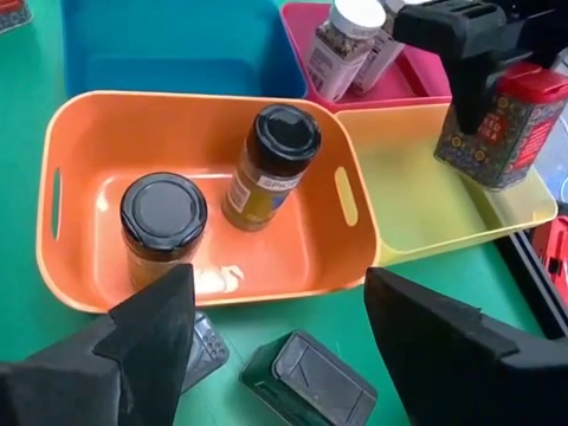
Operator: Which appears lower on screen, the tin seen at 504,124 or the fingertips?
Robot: The fingertips are lower in the 2D image.
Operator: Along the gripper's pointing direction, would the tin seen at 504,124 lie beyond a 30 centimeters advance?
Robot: No.
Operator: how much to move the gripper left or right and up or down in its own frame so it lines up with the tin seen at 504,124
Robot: It's 176 millimeters right and 20 millimeters up.
